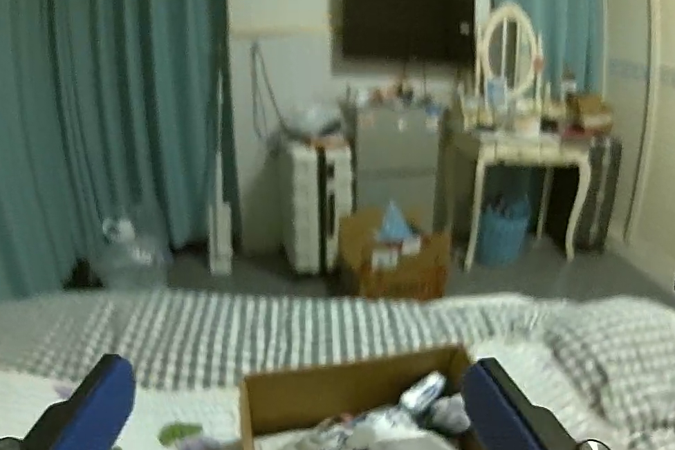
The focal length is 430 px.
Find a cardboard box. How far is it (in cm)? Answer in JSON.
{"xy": [374, 269], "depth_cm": 162.2}
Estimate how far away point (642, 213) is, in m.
1.87
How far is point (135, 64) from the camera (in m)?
1.92
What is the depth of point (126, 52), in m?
1.87
